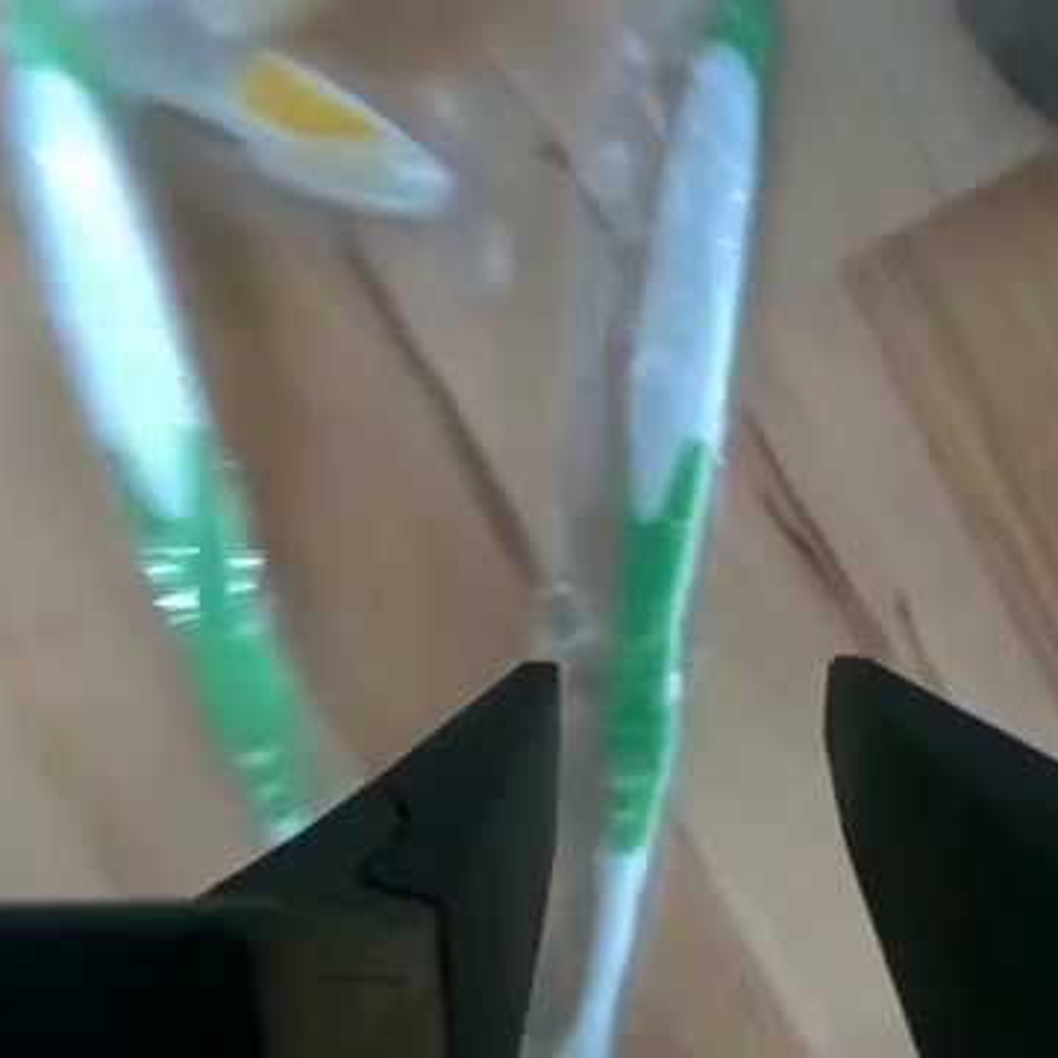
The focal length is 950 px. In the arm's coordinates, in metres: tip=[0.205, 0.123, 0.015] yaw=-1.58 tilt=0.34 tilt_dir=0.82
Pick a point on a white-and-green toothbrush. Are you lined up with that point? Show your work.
White-and-green toothbrush: pixel (680, 365)
Where the gripper would land: (738, 639)
Gap right in the picture: about -0.007 m
Gap up in the picture: about 0.037 m
Picture right, in the arm's axes = (cos(yaw), sin(yaw)) = (cos(-1.58), sin(-1.58)) = (-0.009, -1.000)
Picture up, in the arm's axes = (-sin(yaw), cos(yaw)) = (1.000, -0.009)
Move = gap right * picture right + gap up * picture up = -0.007 * (-0.009, -1.000) + 0.037 * (1.000, -0.009) = (0.037, 0.007) m
Goal = tip + move = (0.205, 0.123) + (0.037, 0.007) = (0.242, 0.130) m
Distance to move = sqrt(0.037^2 + 0.007^2) = 0.038 m
Lined up (within 0.02 m)? 0.038 >= 0.02, so no
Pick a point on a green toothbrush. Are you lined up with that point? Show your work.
Green toothbrush: pixel (113, 295)
Where the gripper would land: (738, 639)
Gap right in the picture: about -0.080 m
Gap up in the picture: about 0.046 m
Picture right, in the arm's axes = (cos(yaw), sin(yaw)) = (cos(-1.58), sin(-1.58)) = (-0.009, -1.000)
Picture up, in the arm's axes = (-sin(yaw), cos(yaw)) = (1.000, -0.009)
Move = gap right * picture right + gap up * picture up = -0.080 * (-0.009, -1.000) + 0.046 * (1.000, -0.009) = (0.047, 0.080) m
Goal = tip + move = (0.205, 0.123) + (0.047, 0.080) = (0.252, 0.203) m
Distance to move = sqrt(0.047^2 + 0.080^2) = 0.093 m
Lined up (within 0.02 m)? 0.093 >= 0.02, so no
